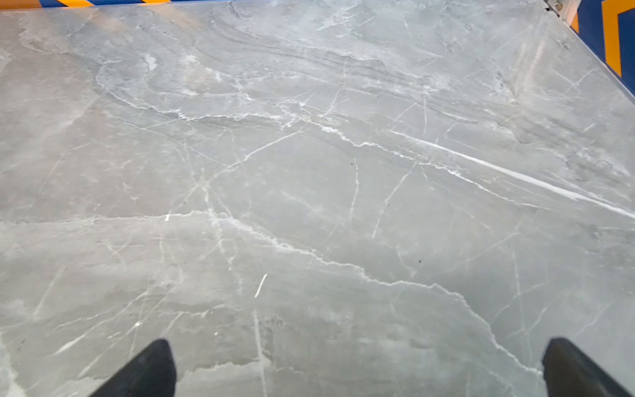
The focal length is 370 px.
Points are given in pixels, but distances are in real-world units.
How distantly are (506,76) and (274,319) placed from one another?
245mm

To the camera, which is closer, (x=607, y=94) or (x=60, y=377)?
(x=60, y=377)

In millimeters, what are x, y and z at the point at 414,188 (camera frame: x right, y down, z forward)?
(60, -7, 226)

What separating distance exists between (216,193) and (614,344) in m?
0.219

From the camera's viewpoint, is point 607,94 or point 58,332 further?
point 607,94

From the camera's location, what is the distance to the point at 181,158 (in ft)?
0.829

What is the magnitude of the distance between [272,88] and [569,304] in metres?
0.233

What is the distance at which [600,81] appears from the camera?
270 millimetres

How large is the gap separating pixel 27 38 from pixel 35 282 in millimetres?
251

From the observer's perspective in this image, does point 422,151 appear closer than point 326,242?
No

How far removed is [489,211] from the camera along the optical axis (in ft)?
0.697

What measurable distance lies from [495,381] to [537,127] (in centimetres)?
16.6

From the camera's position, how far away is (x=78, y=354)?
7.48 inches

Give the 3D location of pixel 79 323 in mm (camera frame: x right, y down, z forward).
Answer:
(-110, 52, 198)

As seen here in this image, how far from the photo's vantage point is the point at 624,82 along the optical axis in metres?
0.337

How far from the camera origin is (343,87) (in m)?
0.285

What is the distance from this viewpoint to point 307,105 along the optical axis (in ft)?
0.904

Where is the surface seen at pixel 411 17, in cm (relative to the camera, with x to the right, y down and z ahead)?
(9.3, -16.8, 34.1)

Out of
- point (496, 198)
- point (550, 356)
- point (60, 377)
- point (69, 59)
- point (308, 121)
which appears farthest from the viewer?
point (69, 59)

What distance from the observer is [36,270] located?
21.5cm

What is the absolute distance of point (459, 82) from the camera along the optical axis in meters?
0.280

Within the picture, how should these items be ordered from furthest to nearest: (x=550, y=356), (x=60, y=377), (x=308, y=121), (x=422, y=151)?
(x=308, y=121) > (x=422, y=151) > (x=60, y=377) > (x=550, y=356)

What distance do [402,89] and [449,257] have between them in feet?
0.445
